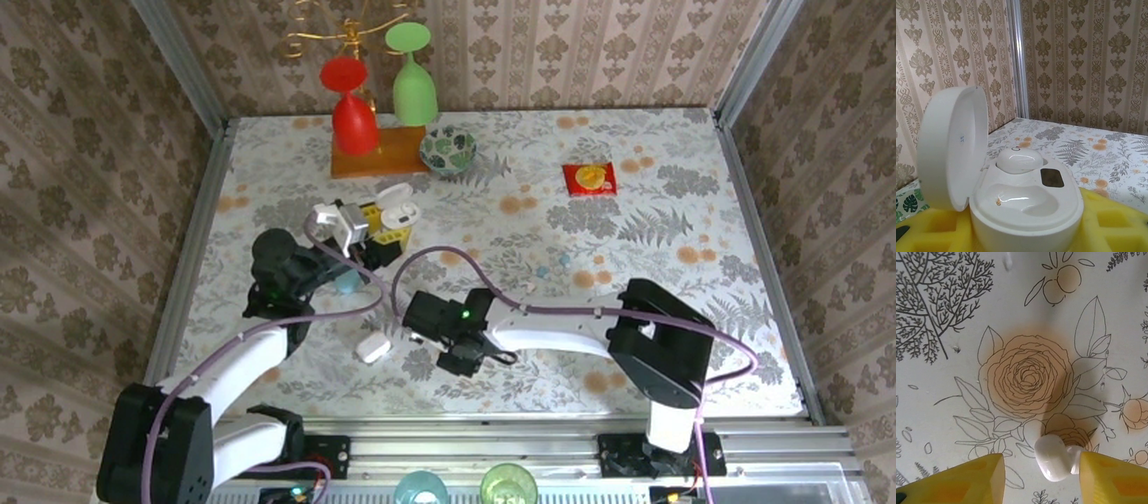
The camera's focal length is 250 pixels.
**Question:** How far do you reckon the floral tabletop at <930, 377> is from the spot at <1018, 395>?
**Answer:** approximately 3.7 centimetres

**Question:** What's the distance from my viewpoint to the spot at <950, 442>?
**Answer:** approximately 11.2 centimetres

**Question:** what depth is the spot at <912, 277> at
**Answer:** approximately 9.1 centimetres

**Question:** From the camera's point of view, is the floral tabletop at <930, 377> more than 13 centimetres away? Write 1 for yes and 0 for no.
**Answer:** 0

